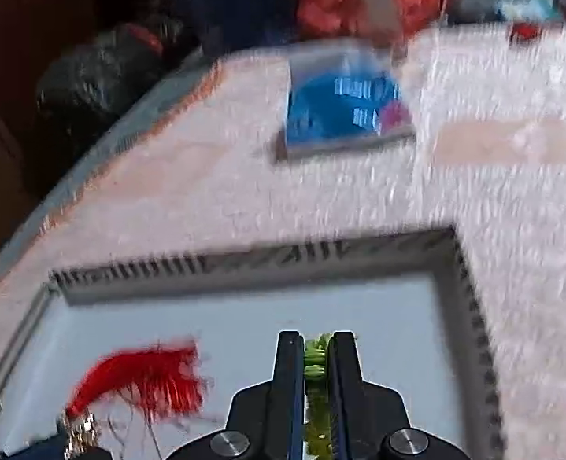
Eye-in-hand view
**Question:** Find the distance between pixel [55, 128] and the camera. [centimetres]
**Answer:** approximately 84.8 cm

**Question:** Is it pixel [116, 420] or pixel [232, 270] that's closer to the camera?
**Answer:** pixel [116, 420]

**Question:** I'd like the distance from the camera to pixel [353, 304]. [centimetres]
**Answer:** approximately 32.0 cm

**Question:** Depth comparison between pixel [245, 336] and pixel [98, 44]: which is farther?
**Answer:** pixel [98, 44]

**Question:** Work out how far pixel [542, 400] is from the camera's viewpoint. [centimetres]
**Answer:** approximately 22.8 cm

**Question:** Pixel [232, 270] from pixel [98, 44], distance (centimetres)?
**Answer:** approximately 78.5 cm

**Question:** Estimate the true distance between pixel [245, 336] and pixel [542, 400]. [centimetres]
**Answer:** approximately 19.4 cm

